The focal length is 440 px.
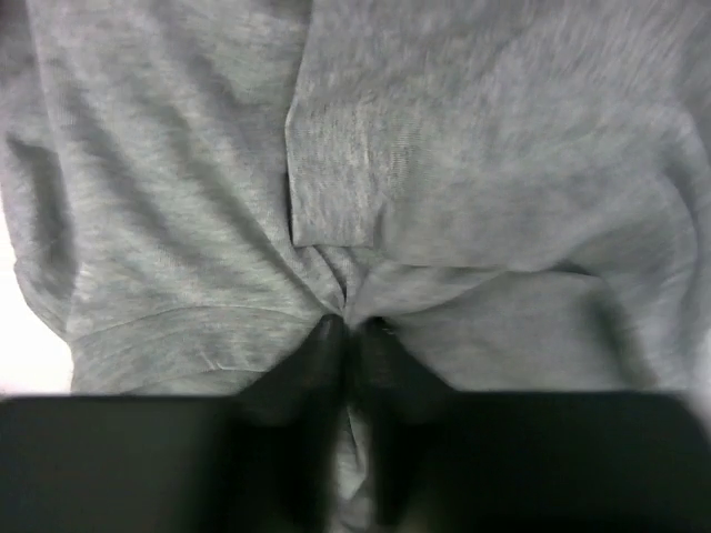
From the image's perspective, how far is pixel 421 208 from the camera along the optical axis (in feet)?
0.43

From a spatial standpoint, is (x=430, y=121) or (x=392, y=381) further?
(x=430, y=121)

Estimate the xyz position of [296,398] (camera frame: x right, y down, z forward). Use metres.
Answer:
(-0.010, 0.024, 0.078)

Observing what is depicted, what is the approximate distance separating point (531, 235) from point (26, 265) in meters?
0.16

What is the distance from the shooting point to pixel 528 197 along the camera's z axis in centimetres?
12.9

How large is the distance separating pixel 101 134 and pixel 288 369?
9.5 centimetres

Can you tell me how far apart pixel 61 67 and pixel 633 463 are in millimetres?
161

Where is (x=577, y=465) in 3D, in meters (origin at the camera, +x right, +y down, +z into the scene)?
(0.015, 0.014, 0.029)

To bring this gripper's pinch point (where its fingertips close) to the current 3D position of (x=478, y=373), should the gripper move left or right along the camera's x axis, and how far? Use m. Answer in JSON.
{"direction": "right", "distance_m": 0.040}

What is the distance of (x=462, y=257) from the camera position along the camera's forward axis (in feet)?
0.43

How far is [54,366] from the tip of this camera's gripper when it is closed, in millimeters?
109

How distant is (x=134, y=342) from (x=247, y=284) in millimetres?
42

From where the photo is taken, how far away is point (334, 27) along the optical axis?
0.12m

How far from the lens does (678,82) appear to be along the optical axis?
0.12 m

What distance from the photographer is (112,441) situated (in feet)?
0.10

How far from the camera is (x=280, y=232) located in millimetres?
133

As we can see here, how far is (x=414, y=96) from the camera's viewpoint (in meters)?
0.12

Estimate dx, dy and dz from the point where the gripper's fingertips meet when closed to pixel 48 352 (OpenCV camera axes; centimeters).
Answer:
(-10.9, 1.1, 0.6)

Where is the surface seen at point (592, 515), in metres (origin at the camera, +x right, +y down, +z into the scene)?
(0.015, 0.016, 0.027)

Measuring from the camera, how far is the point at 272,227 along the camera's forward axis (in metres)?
0.13

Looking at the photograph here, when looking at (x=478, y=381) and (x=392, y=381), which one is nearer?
(x=392, y=381)

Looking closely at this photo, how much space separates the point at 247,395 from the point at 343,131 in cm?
8.1
